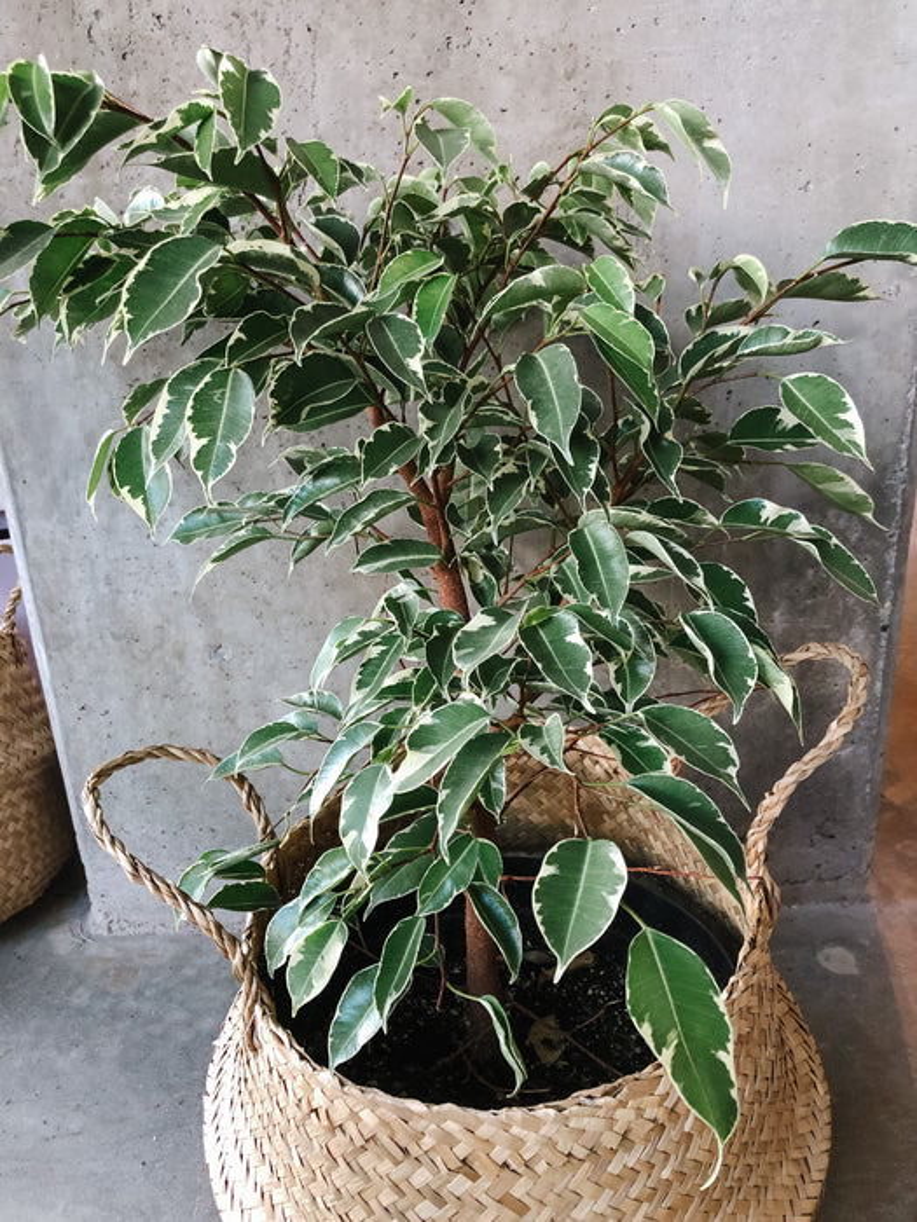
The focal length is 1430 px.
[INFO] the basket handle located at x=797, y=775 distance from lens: 77.4 centimeters
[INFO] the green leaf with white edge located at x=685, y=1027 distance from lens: 59.0 centimeters
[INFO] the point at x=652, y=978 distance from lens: 60.4 centimeters
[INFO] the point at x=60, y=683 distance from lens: 103.6 centimeters
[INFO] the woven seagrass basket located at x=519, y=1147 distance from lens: 65.7 centimeters
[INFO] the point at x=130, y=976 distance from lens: 107.8 centimeters
